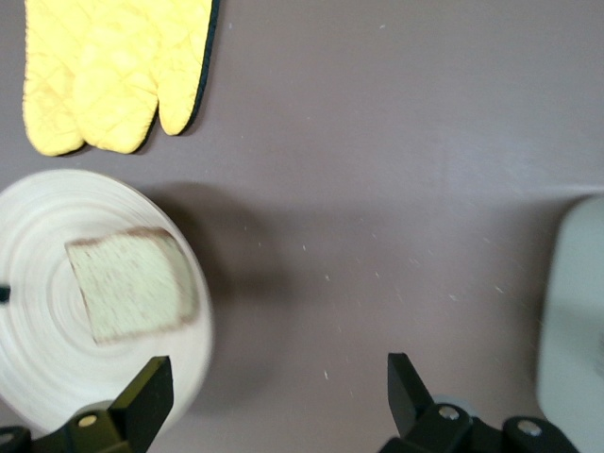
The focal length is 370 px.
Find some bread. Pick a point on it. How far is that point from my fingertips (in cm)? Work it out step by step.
Where the fingertips would meet: at (280, 360), depth ≈ 16.4 cm
Bread: at (132, 283), depth ≈ 35.6 cm
Ahead = object depth - fingertip depth = 35.6 - 16.4 = 19.2 cm
Right of the fingertips ≈ -15.7 cm
Down from the fingertips ≈ -0.5 cm
Total distance = √(ahead² + right² + down²) = √(19.2² + (-15.7)² + (-0.5)²) = 24.8 cm
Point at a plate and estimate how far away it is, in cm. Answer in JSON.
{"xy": [37, 373], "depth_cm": 43.5}
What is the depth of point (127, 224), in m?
0.389
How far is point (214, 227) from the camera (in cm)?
45.0
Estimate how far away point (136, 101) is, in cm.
44.6
